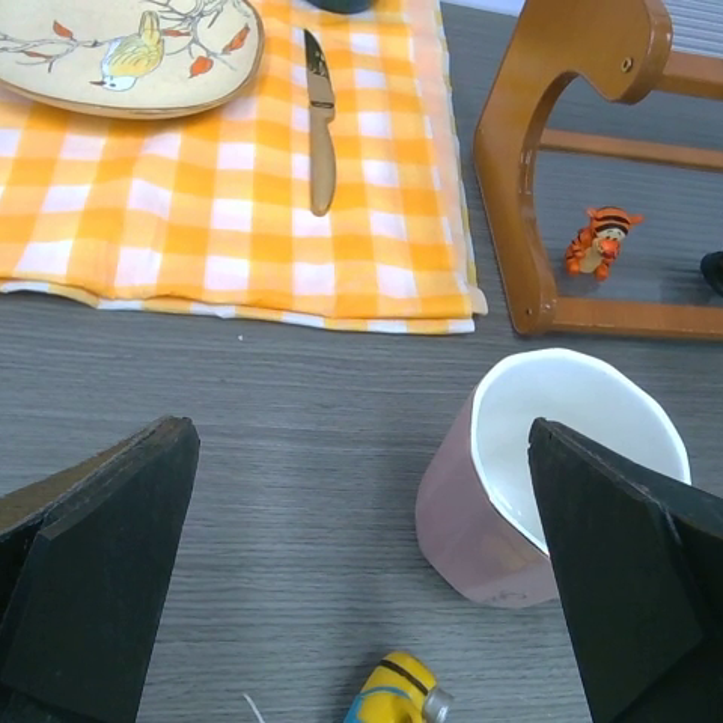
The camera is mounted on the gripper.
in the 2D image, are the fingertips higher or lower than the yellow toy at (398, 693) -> Higher.
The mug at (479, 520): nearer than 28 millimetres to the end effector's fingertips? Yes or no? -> No.
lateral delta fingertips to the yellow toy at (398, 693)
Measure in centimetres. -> Right by 1.2 centimetres.
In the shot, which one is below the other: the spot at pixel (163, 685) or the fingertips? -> The spot at pixel (163, 685).
